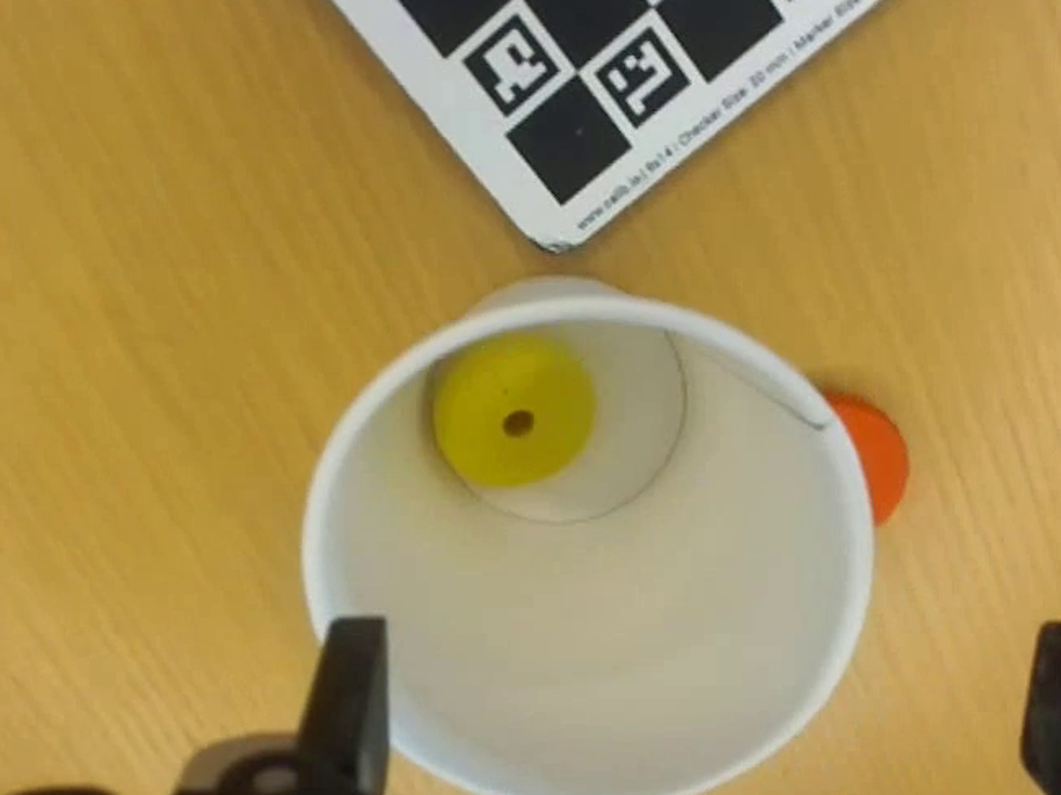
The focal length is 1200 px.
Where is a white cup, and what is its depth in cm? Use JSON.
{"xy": [637, 622], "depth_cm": 23.6}
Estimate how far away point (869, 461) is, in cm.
28.3
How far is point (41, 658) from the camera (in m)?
0.31
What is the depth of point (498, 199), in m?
0.26
